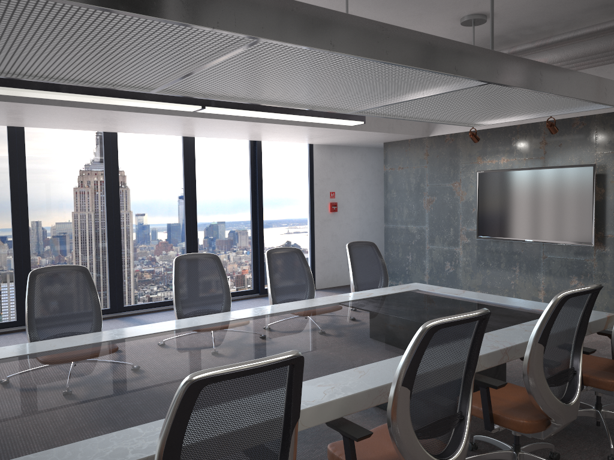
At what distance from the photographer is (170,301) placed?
7.91 meters

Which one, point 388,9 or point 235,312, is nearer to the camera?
point 235,312

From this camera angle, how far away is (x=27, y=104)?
16.4 feet

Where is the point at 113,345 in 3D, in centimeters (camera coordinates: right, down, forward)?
(-116, 70, 319)

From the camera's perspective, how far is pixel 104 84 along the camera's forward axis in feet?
10.4

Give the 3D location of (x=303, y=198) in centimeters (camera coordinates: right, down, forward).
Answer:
(-7, -55, 921)

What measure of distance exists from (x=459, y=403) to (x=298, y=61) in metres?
1.82

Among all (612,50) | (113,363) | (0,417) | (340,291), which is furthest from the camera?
(340,291)

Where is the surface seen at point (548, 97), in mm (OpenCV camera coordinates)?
(1761, -962, 3870)

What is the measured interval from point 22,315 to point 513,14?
664cm

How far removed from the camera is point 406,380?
2030mm

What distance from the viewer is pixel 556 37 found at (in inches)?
206

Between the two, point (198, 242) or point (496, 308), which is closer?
point (496, 308)

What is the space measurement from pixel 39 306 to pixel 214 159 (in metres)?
4.96

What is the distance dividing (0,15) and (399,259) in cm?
751

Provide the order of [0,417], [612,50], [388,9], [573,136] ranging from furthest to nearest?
[573,136] > [388,9] > [612,50] > [0,417]

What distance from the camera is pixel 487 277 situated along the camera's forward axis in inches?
296

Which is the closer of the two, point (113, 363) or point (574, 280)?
point (113, 363)

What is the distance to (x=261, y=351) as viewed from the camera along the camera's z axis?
302 cm

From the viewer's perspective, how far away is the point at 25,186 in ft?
22.0

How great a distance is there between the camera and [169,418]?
1454 millimetres

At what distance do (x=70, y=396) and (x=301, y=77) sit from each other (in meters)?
2.05

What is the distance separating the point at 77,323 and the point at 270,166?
546cm
